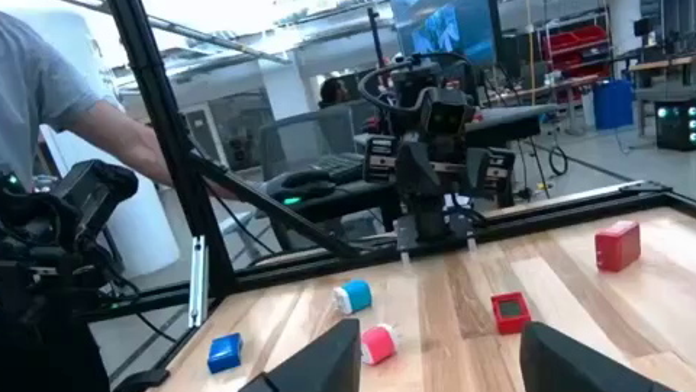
- How far in front of the end effector tip, along its axis, is the red framed rectangle at (511,324) in cm? A rough figure will do. Write numbers in words.
- thirty-three centimetres
- How far must I translate sideways so my jaws align with the red framed rectangle at (511,324) in cm? A rough figure will do. Write numbers in words.
- right ten centimetres
